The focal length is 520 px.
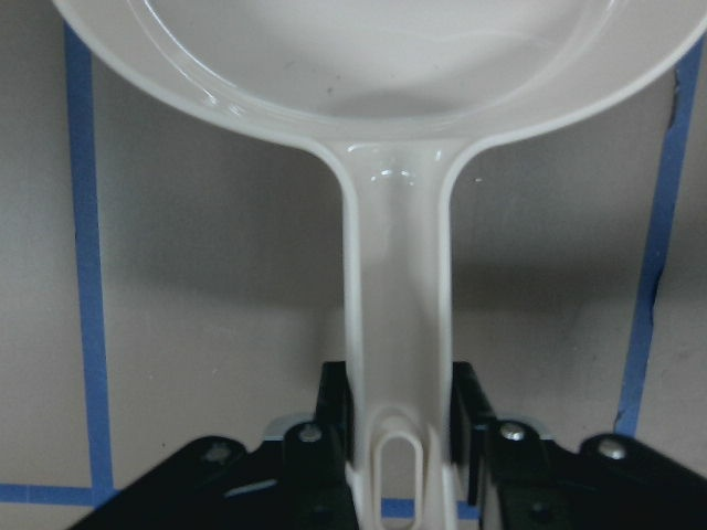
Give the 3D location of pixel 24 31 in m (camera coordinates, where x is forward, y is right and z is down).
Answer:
(0.197, -0.130, -0.089)

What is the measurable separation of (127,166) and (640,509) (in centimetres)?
20.3

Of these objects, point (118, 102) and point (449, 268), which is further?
point (118, 102)

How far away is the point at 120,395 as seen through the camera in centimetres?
22.8

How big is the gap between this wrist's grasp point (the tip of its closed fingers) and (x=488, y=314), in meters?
0.079

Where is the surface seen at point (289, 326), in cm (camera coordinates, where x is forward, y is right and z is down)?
(22.3, -3.1, 2.7)

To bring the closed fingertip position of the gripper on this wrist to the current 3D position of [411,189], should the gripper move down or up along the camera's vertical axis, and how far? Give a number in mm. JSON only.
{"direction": "up", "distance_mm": 61}

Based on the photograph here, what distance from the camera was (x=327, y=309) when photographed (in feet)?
0.727

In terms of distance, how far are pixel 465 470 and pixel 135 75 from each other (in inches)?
5.43

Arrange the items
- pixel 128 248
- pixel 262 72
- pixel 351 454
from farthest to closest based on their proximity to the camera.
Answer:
pixel 128 248 > pixel 262 72 > pixel 351 454

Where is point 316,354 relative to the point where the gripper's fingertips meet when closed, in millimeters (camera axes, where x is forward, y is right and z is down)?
(67, -32, 1)

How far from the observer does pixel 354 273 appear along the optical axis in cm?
15.0

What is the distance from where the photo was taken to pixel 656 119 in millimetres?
208

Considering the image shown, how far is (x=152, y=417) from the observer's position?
0.756ft

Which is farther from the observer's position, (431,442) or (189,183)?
(189,183)

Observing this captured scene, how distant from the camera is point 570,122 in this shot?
15.1 centimetres

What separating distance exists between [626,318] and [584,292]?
2.3 centimetres

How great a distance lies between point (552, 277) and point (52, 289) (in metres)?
0.212

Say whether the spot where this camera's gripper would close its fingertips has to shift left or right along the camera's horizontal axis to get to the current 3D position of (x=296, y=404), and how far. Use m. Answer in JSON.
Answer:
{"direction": "left", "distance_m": 0.041}

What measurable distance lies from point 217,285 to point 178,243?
2.3 cm

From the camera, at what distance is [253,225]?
214 mm

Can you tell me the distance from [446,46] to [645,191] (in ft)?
0.336

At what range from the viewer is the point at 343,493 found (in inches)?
3.23

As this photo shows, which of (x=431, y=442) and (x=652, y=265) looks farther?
(x=652, y=265)

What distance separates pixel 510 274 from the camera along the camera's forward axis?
22.0 cm

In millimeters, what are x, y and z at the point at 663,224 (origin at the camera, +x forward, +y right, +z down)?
(217, 127, -16)

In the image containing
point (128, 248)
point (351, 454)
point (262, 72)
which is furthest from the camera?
point (128, 248)
